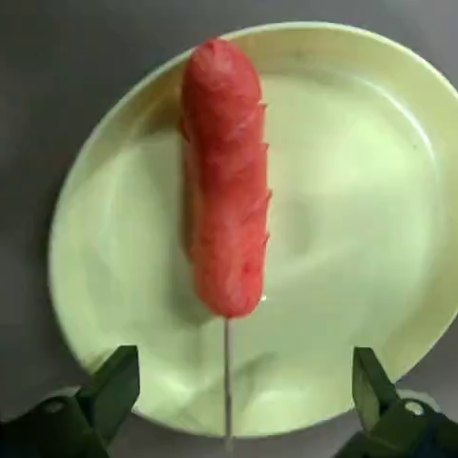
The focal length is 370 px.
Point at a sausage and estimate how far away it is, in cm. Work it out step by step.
Position in the image: (225, 181)
Edges: (219, 39), (235, 317)
Size in the image = sqrt((235 - 219)^2 + (317 - 39)^2) = 278 px
Actual size: about 9.9 cm
Depth = focal length * actual size / size in the image = 370 * 9.9 / 278 = 13.2 cm
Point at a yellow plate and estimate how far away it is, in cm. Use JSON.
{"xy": [362, 239], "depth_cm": 17.5}
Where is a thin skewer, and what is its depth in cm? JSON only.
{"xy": [229, 381], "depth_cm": 17.9}
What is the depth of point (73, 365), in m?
0.169
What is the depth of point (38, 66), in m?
0.122
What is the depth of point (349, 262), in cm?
17.8
